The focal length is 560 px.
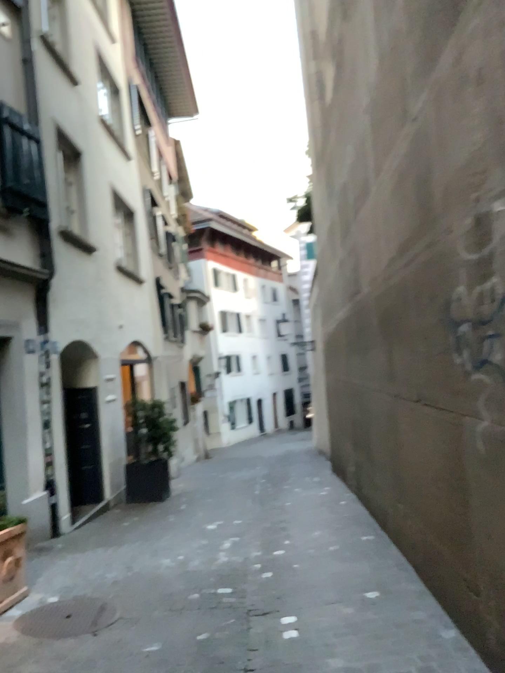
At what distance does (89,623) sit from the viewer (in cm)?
369

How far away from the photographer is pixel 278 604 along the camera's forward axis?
374cm

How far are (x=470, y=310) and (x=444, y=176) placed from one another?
0.70 meters

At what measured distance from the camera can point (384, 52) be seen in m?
3.95

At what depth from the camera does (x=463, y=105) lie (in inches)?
95.4

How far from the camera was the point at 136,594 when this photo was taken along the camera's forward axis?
13.7 feet

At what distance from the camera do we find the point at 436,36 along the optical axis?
107 inches

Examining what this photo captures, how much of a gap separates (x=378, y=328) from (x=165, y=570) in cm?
271

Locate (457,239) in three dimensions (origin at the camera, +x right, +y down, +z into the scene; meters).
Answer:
(0.94, -0.41, 2.58)

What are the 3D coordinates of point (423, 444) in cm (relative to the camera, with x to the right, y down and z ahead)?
(108, 72, 355)

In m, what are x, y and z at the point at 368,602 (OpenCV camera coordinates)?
(0.75, 1.75, 3.62)

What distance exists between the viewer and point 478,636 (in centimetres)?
272

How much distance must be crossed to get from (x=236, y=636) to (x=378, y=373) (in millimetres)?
2471

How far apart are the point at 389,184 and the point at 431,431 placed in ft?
5.91

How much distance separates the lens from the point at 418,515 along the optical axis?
381 centimetres

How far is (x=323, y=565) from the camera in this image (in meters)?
4.47
